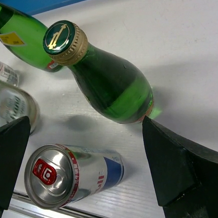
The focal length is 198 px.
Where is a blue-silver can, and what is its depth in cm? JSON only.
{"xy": [73, 172], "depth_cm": 15.7}
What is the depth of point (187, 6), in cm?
28.8
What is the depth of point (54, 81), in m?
0.36
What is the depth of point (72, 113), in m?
0.33
